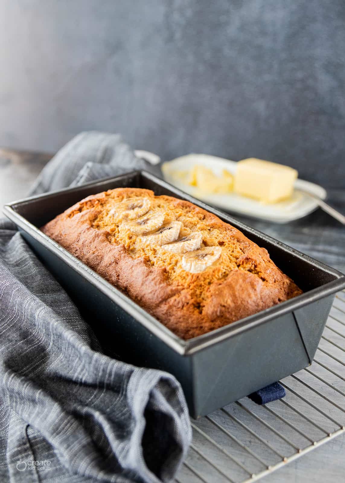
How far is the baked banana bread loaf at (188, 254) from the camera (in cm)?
68.6
